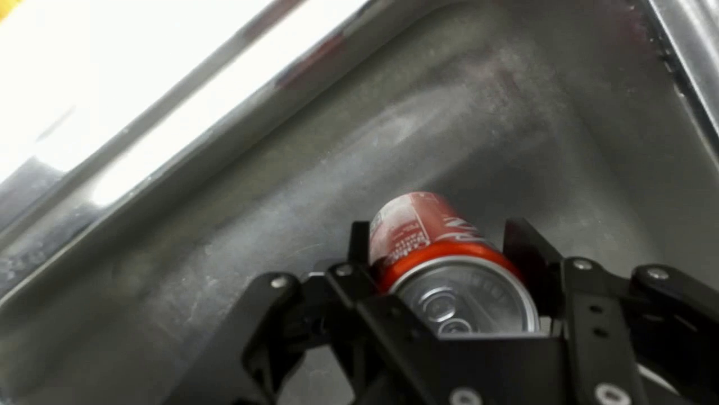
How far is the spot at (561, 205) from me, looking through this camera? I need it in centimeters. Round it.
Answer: 30cm
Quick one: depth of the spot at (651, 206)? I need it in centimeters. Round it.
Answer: 24cm
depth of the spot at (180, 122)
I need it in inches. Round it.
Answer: 7in
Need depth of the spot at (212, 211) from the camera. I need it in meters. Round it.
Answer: 0.31m
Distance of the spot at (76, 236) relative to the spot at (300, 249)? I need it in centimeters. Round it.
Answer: 16cm
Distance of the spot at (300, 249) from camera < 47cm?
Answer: yes
